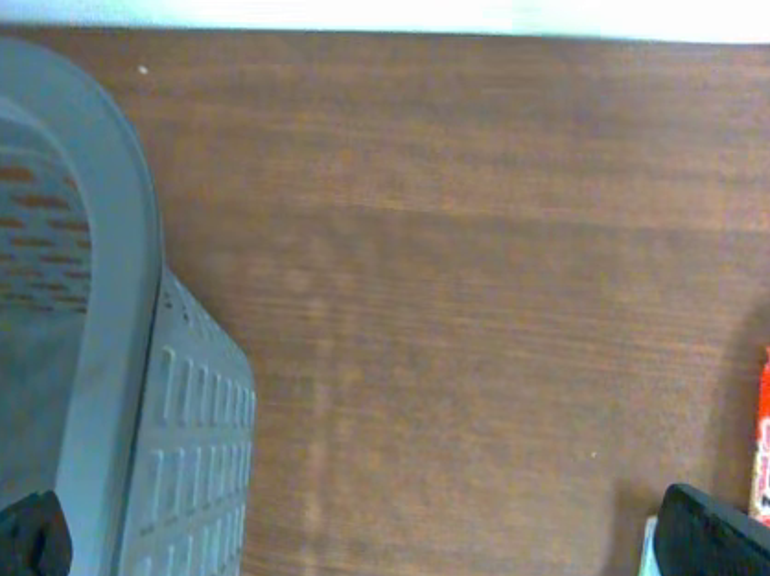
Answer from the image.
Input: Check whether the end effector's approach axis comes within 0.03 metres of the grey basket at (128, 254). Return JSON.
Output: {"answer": false}
